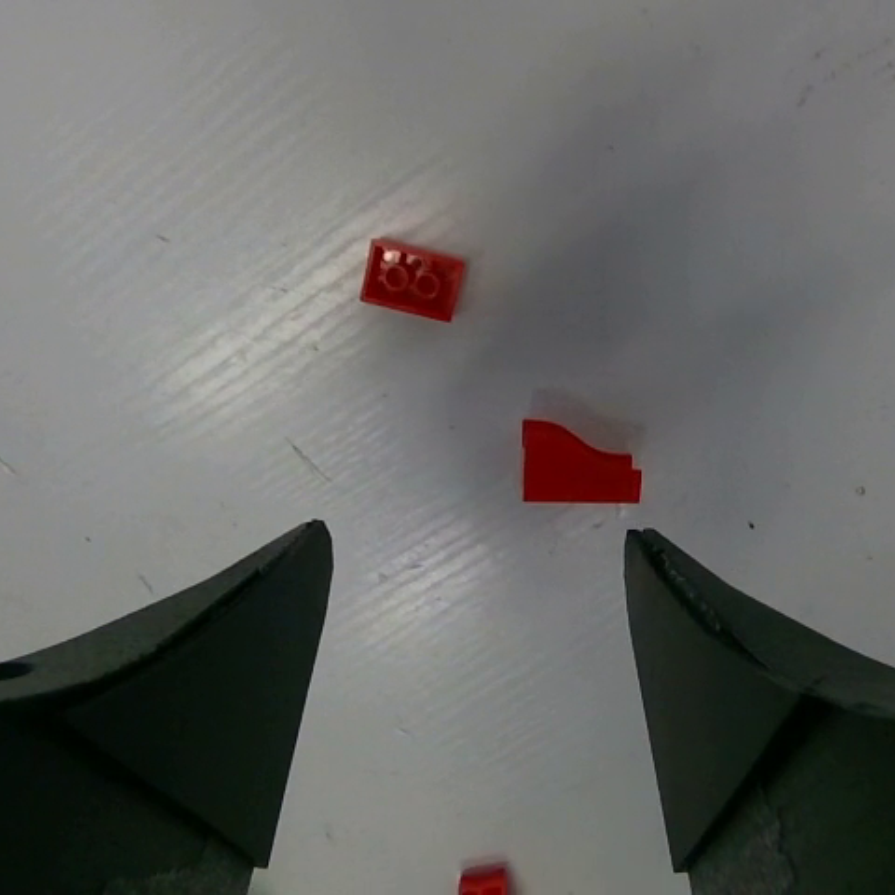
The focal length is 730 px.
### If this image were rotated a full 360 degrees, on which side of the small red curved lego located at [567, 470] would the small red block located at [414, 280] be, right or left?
left

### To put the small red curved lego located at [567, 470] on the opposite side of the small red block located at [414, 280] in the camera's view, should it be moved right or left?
left

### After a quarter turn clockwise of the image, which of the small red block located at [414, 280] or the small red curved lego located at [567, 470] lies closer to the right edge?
the small red block

